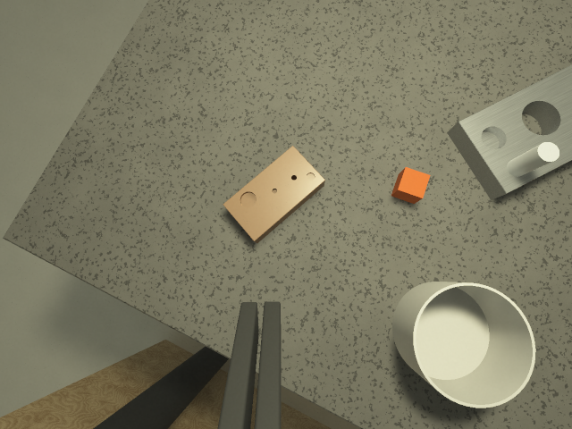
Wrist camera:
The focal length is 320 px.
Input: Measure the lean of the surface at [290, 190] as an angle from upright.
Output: Around 90 degrees.
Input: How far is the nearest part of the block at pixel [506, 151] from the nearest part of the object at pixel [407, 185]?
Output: Around 2.4 inches.
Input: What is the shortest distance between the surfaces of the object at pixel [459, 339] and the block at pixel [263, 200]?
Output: Around 6.1 inches.
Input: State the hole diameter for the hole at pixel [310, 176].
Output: Around 0.4 inches.
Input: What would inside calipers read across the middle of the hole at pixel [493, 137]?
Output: Around 1.1 inches.
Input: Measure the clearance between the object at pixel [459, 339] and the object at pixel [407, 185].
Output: Around 3.6 inches.
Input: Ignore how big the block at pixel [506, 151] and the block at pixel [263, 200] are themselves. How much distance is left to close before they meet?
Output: Around 6.5 inches.
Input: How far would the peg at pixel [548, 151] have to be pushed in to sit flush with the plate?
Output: Around 1.9 inches.
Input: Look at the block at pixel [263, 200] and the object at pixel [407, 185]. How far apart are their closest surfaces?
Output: Around 3.2 inches.
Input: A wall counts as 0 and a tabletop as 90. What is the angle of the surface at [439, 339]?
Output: Around 90 degrees.
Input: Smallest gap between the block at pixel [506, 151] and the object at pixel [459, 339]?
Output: Around 4.3 inches.
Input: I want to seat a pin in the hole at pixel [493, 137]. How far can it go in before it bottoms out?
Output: Around 0.5 inches.
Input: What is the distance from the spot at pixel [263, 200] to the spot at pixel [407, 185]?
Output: Around 6.3 inches.
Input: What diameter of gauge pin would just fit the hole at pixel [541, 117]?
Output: Around 1.6 inches.
